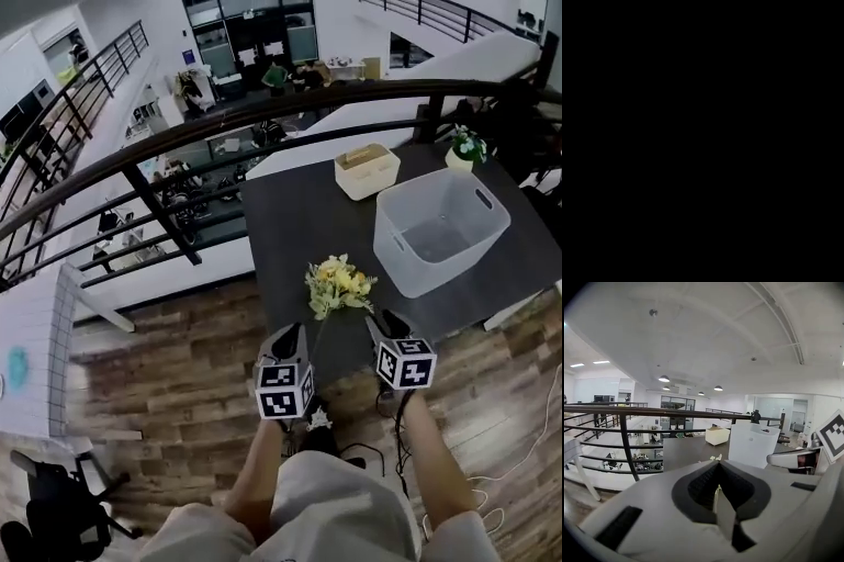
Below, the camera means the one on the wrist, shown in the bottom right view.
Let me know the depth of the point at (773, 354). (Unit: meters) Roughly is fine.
Looks like 1.94 meters.
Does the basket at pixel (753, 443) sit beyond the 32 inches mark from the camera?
No.
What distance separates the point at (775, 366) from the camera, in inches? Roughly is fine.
Approximately 95 inches.
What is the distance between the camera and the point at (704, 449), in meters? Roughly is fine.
I'd say 0.61 meters.
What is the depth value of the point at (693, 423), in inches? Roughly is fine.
That's 326 inches.
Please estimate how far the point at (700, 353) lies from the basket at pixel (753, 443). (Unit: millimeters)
Around 4209 millimeters.
